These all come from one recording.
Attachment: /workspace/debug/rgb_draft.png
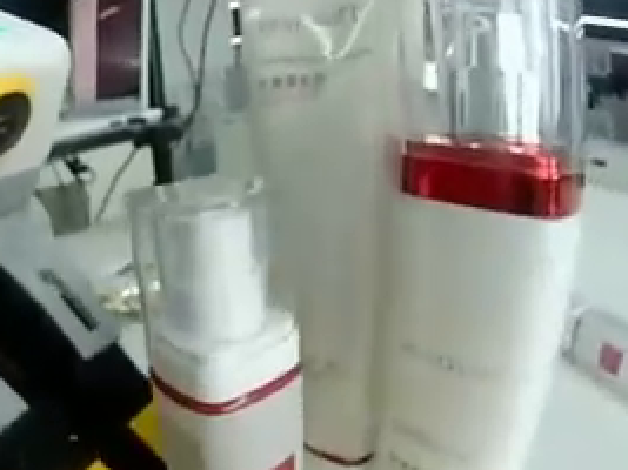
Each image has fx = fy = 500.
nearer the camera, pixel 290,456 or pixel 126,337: Pixel 290,456.
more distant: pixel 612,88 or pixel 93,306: Pixel 612,88.
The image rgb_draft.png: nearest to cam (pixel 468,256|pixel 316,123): Pixel 468,256.
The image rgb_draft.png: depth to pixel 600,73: 4100 mm.
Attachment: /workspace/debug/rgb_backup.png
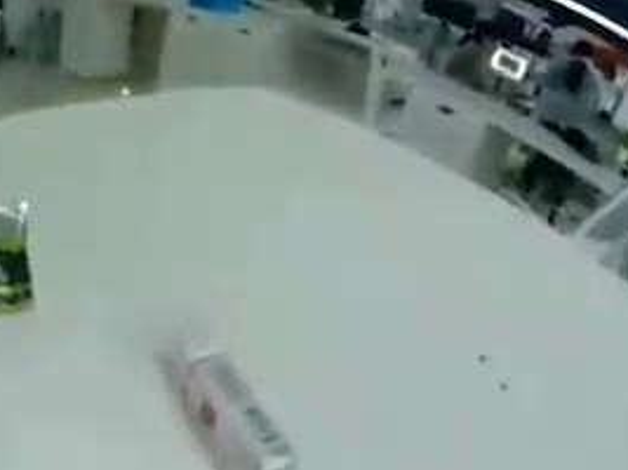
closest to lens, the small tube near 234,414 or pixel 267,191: The small tube near 234,414.
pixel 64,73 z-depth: 3414 mm.
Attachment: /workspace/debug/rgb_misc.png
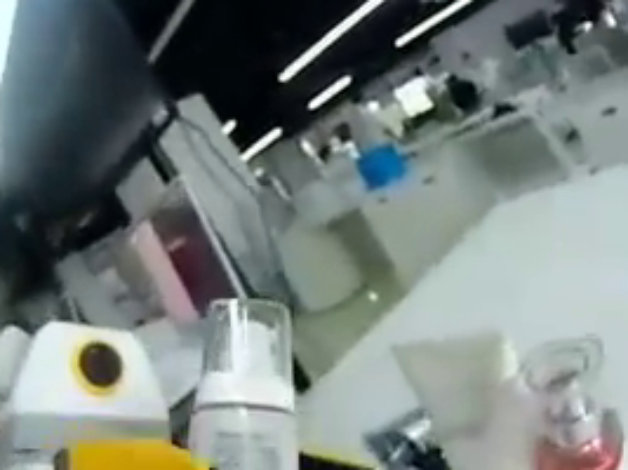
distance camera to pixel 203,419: 119 mm.
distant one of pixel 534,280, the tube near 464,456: Pixel 534,280.
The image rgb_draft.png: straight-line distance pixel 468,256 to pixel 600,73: 5146 mm.
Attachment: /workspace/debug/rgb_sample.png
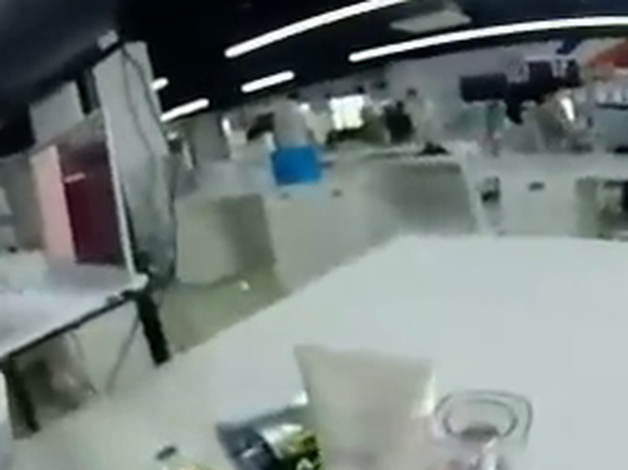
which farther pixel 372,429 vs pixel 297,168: Pixel 297,168.
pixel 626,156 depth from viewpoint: 2796 mm.
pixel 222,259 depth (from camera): 3836 mm.
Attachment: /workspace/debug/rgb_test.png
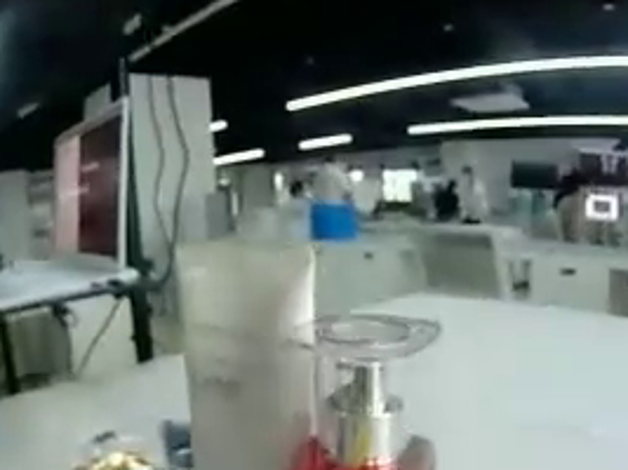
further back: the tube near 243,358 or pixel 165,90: Pixel 165,90.
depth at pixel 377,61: 4945 mm.
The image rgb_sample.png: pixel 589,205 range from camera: 2268 mm.
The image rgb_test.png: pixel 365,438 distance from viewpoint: 121 mm.
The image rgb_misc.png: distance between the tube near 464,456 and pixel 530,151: 1967 mm.
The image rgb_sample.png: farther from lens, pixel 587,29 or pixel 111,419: Pixel 587,29.
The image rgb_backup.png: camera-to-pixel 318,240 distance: 522 mm.
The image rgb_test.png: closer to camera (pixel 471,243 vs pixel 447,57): Pixel 471,243.
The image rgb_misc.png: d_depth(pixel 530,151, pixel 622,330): 1490 mm.
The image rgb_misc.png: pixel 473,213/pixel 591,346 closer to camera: Pixel 591,346.
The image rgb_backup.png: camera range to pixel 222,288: 396 mm.
